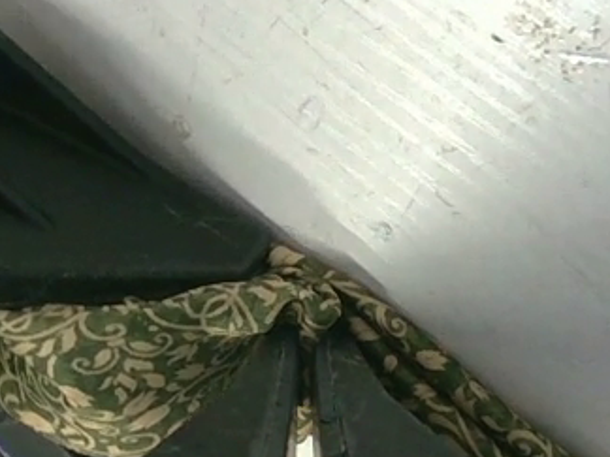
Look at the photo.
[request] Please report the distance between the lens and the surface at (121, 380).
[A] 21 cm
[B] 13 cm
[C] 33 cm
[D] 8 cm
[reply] [B] 13 cm
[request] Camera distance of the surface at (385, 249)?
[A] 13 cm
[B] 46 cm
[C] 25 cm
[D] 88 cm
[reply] [A] 13 cm
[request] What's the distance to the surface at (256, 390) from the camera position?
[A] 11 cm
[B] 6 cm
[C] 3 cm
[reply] [A] 11 cm
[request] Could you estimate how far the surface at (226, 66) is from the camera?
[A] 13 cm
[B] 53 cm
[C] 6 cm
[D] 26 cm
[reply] [A] 13 cm
